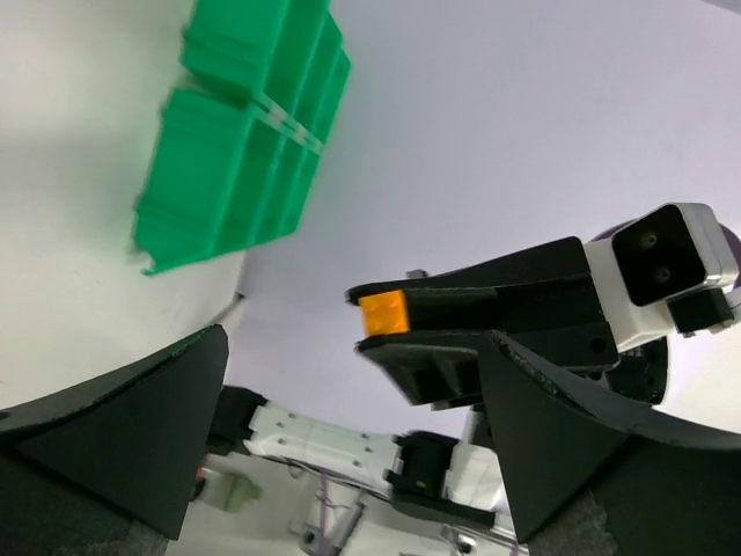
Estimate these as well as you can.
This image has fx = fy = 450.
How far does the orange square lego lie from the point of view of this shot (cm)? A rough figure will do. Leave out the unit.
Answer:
18
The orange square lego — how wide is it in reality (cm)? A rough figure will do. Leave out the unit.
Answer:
2
